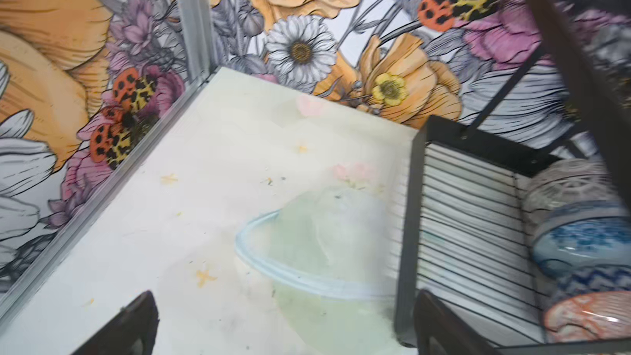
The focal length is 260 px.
### How far laterally do the gripper fingers have to travel to be aligned with the dish rack at (475, 315)?
[1] left by 21.2cm [2] right by 21.2cm
2

### Can you confirm the bowl at (573, 181) lies to the right of the end effector?
[1] Yes [2] No
1

### From the camera, how far is the bowl at (573, 181)?
[1] 5.9cm [2] 29.7cm [3] 10.1cm [4] 17.3cm
2

### Tell me the distance from the camera to the dish rack at (475, 315).
[1] 28.9cm [2] 19.6cm
1

### The dish rack at (475, 315): how far above or below the gripper axis, as the wrist camera sees it?
[1] up by 18.6cm [2] down by 18.6cm
2

